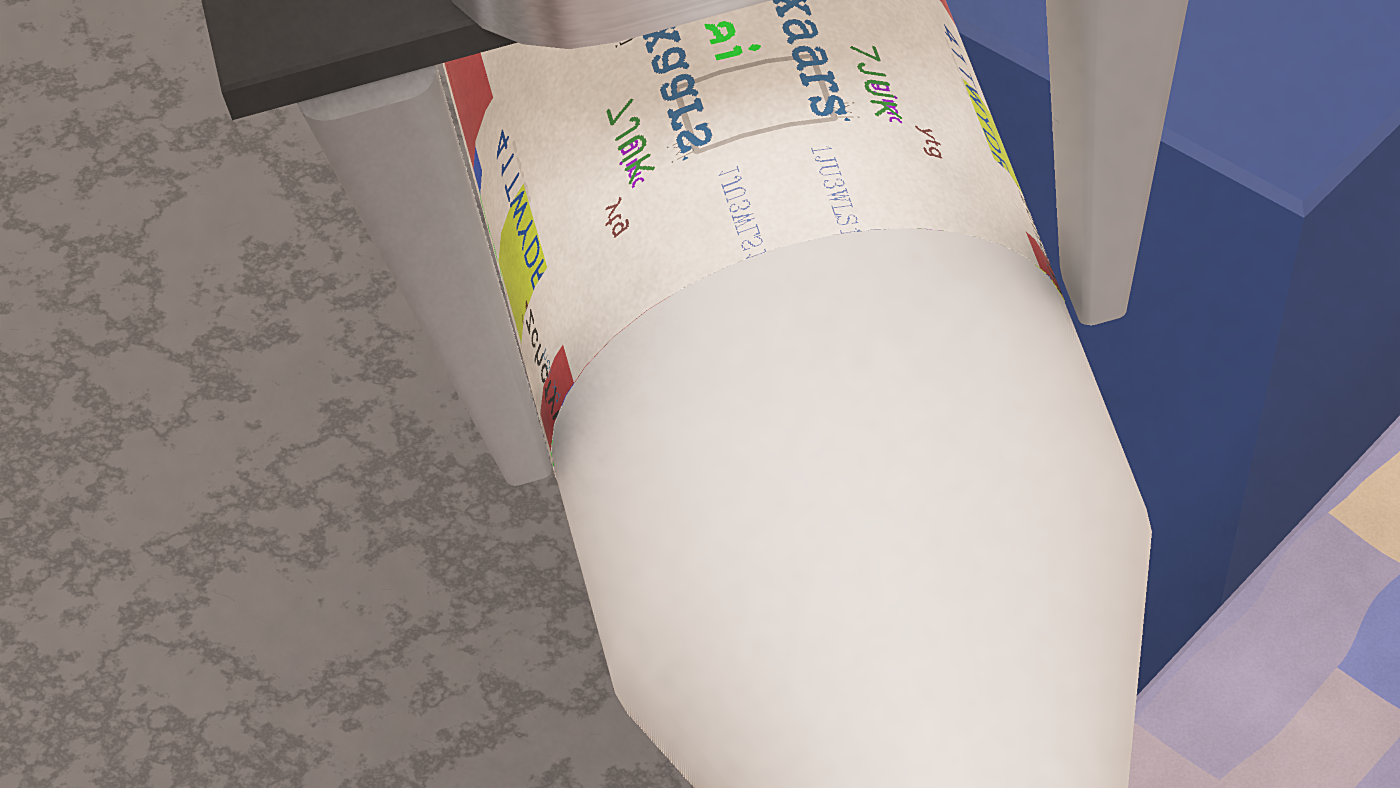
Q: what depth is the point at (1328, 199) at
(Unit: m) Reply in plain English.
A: It's 1.27 metres away.
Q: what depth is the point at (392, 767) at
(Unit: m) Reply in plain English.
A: It's 1.87 metres away.
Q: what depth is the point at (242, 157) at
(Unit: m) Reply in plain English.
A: It's 2.22 metres away.
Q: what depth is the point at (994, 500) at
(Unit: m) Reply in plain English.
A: It's 0.40 metres away.
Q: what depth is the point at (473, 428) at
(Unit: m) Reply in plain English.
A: It's 2.05 metres away.
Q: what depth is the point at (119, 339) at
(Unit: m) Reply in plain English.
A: It's 2.10 metres away.
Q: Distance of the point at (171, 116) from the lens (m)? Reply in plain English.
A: Approximately 2.25 metres.
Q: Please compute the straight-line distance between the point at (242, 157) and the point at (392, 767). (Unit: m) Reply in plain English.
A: 0.54 metres
